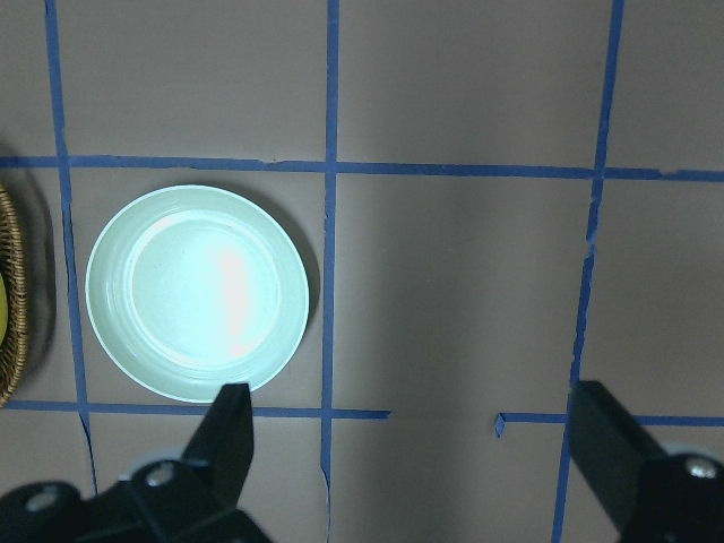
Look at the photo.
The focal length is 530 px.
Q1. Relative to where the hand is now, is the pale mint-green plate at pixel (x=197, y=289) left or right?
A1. left

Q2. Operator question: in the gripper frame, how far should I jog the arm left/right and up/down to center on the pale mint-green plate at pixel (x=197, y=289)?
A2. 0.179 metres left and 0.048 metres down

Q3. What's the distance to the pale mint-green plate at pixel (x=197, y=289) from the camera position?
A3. around 0.489 metres

